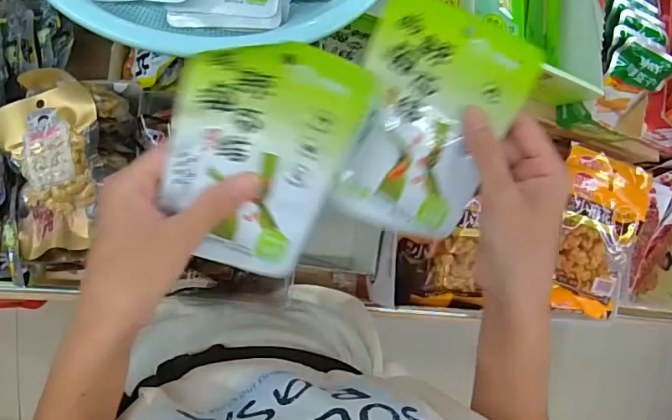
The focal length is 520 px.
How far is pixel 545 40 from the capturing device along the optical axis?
0.46 m

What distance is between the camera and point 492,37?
0.966 ft

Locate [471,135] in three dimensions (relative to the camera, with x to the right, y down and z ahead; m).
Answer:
(0.086, -0.050, 0.321)

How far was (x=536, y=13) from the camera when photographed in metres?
0.44

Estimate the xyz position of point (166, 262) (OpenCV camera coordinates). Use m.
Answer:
(-0.097, 0.029, 0.286)

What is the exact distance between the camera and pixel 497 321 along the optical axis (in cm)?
32.4

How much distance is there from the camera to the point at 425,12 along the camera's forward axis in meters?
0.29

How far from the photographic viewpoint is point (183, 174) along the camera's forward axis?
30.3cm

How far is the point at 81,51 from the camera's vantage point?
1.779 ft

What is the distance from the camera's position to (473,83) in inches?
12.27

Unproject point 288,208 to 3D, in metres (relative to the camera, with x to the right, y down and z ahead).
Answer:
(-0.030, -0.001, 0.323)

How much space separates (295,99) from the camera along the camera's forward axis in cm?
28.6
